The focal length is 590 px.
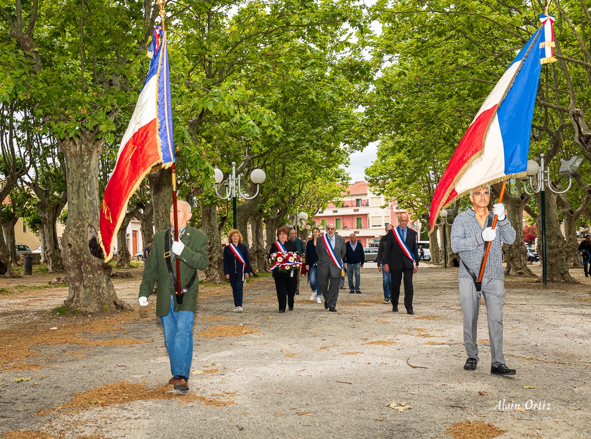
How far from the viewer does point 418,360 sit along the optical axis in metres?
7.18

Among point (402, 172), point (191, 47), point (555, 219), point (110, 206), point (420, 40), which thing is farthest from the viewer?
point (402, 172)

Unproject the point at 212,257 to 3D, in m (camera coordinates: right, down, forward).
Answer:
(-3.25, 1.48, 22.94)

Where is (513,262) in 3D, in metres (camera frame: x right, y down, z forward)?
(9.50, 1.89, 25.55)

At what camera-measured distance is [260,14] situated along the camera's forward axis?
15.8 m

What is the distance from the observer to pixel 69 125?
1090cm

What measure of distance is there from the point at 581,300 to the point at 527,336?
7167 mm

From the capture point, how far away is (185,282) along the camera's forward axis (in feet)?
18.8

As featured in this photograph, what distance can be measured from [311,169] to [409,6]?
16.9 m

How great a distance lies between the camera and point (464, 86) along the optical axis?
19.5m

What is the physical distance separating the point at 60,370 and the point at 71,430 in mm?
2586

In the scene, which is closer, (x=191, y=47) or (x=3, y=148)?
(x=191, y=47)

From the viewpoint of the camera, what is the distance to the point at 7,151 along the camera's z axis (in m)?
28.7

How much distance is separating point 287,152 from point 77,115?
1431 centimetres

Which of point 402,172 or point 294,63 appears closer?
point 294,63

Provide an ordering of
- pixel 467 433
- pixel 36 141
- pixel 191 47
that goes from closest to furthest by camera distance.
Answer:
pixel 467 433
pixel 191 47
pixel 36 141

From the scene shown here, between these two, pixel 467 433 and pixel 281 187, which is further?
pixel 281 187

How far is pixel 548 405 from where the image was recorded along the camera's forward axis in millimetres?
5090

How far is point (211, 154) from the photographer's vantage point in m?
15.6

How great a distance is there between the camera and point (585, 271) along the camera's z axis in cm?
2692

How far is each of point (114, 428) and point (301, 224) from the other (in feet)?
131

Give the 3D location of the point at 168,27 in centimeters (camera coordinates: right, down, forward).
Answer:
(-326, -493, 1498)

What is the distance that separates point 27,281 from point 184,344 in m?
23.5
